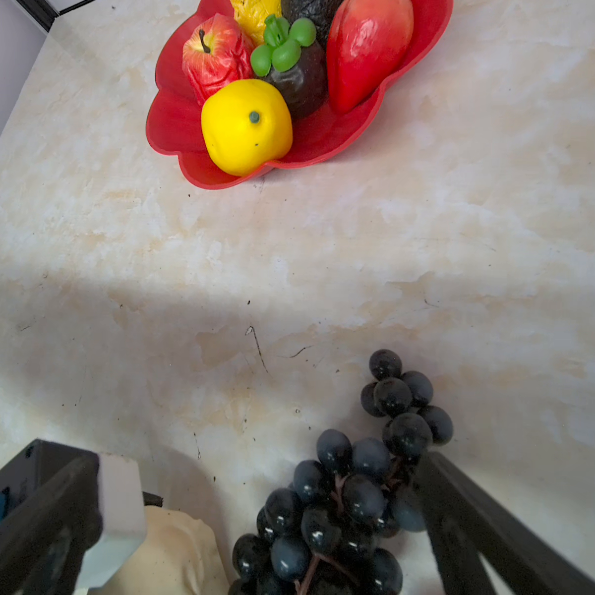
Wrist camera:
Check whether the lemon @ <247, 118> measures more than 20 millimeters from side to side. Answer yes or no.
Yes

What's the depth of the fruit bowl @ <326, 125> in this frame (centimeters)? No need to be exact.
About 28 centimeters.

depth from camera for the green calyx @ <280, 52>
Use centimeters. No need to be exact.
I'd estimate 24 centimeters.

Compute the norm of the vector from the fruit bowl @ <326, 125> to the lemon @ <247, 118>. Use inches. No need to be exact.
Estimated: 4 inches.

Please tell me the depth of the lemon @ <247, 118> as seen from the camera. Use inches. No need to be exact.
About 9 inches from the camera.

